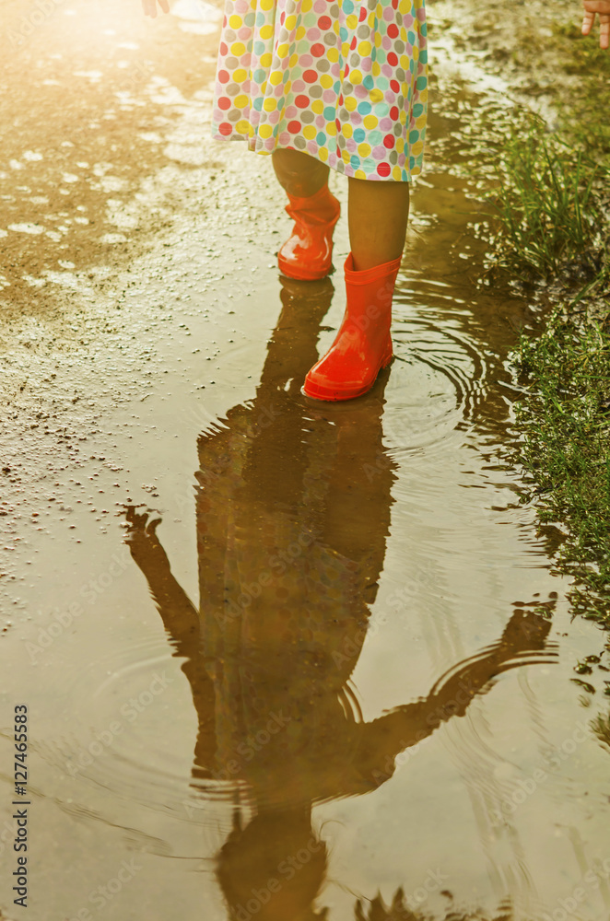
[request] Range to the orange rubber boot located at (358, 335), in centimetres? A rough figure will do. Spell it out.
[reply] one hundred fifty-four centimetres
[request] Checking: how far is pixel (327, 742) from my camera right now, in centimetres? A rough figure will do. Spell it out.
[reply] one hundred nineteen centimetres
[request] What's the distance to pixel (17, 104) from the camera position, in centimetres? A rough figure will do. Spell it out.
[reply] two hundred six centimetres
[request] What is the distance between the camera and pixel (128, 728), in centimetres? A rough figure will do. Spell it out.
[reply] one hundred twenty centimetres
